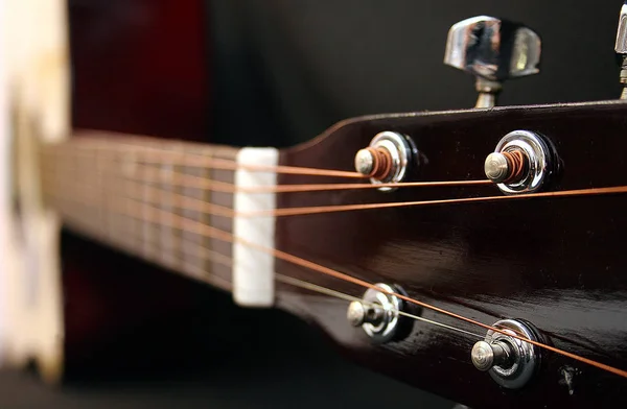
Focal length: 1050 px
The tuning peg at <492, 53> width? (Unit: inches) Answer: 0.8in
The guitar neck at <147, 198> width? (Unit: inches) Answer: 1.7in
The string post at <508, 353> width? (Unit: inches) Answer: 0.5in
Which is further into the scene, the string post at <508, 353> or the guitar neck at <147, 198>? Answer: The guitar neck
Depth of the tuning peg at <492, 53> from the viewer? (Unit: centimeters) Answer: 25.3cm
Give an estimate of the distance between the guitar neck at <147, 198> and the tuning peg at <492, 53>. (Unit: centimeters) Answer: 18.4cm
